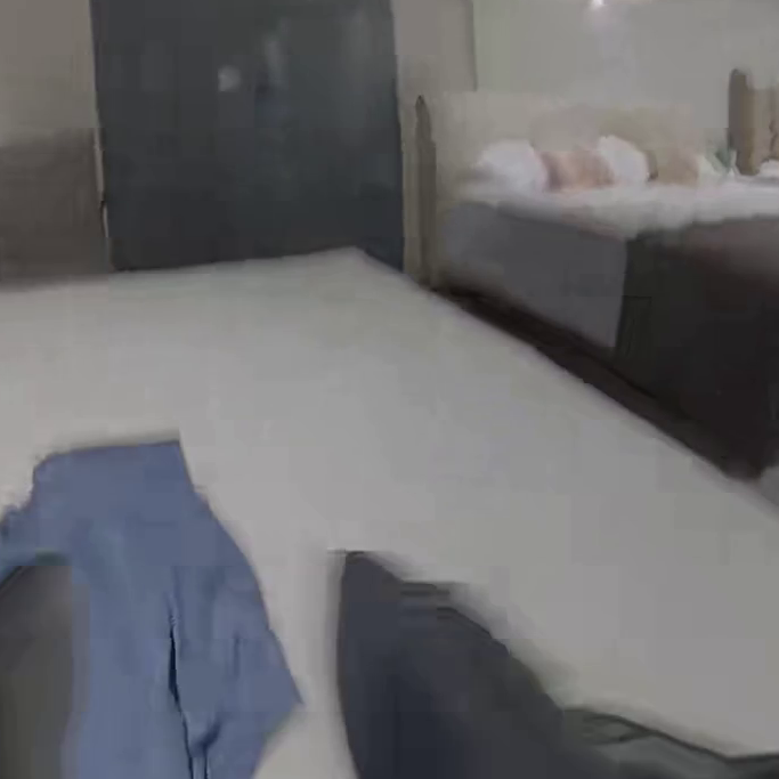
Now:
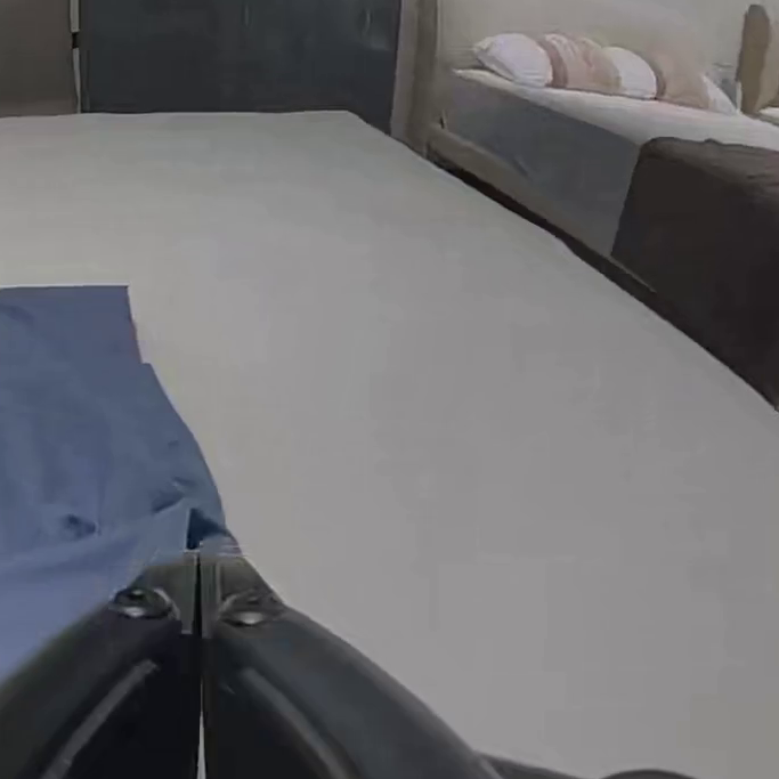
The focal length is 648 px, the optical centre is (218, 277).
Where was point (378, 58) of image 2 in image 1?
[384, 192]
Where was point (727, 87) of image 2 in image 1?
[719, 154]
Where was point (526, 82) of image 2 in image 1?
[523, 192]
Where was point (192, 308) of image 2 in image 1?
[229, 447]
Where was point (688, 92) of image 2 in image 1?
[680, 170]
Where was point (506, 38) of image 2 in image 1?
[502, 148]
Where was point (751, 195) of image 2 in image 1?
[732, 269]
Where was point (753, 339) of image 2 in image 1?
[749, 405]
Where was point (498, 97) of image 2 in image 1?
[497, 215]
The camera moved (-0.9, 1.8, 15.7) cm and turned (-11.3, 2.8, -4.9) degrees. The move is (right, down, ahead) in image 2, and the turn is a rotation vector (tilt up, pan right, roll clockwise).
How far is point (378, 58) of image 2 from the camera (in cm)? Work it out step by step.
In image 1: (384, 192)
Lens distortion: too large to triangulate
Depth by eye ≈ 284.7 cm
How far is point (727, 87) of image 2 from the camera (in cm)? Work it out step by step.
In image 1: (719, 154)
Lens distortion: too large to triangulate
Depth by eye ≈ 304.1 cm
